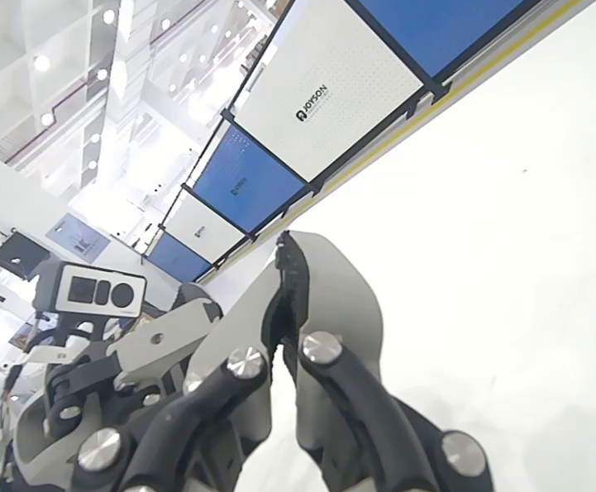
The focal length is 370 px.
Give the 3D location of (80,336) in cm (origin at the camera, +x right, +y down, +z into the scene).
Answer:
(-15.3, 6.4, 26.4)

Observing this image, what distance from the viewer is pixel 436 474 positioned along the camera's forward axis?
64mm

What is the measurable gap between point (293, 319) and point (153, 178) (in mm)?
5760

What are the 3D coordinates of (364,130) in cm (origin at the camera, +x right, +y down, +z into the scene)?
(43.9, -75.7, 243.1)

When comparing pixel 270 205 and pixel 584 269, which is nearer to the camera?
pixel 584 269

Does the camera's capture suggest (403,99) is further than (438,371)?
Yes

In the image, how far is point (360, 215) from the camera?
1.696 feet

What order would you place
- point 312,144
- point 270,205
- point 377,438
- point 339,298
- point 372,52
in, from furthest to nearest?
point 270,205, point 312,144, point 372,52, point 339,298, point 377,438

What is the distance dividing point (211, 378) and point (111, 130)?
5888 millimetres

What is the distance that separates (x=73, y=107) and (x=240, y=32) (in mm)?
2535

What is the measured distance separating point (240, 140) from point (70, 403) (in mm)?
2868

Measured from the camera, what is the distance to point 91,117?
16.174 ft

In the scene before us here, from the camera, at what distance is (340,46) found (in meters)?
2.08

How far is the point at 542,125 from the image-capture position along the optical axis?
0.31 meters

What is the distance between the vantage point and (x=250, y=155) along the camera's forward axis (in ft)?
9.75

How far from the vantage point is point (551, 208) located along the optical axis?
245mm

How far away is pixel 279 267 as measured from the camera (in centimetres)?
12.0

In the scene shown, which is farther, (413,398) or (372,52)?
(372,52)

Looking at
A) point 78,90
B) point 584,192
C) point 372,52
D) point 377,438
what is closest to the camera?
point 377,438

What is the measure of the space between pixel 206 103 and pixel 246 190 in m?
2.84

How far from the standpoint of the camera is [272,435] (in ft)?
1.18

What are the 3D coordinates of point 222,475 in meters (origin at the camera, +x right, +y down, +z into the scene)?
(-0.017, 0.051, 0.080)

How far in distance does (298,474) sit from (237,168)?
298.2cm
